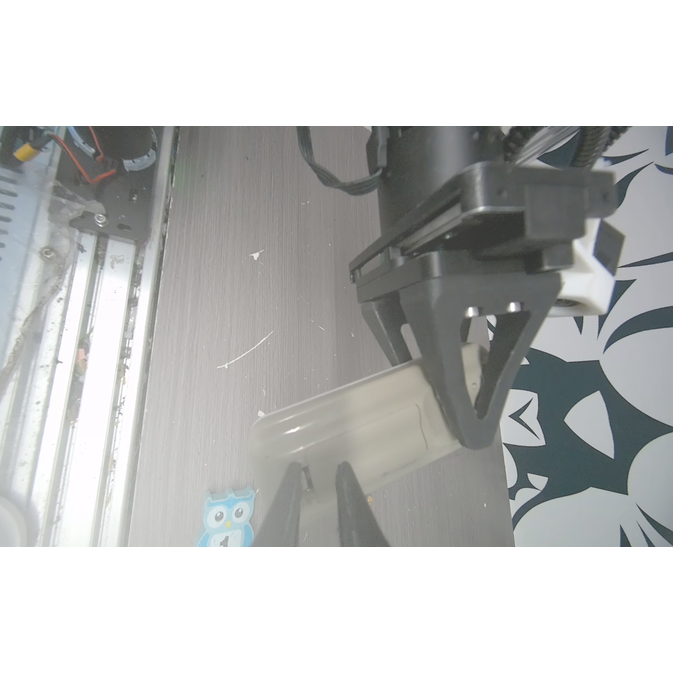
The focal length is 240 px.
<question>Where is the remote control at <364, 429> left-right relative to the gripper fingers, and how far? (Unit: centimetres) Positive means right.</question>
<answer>+2.0</answer>
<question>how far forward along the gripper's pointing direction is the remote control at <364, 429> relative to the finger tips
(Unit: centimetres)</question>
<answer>1.3</answer>
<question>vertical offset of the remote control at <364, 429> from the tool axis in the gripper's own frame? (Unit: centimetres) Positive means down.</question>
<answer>-0.9</answer>
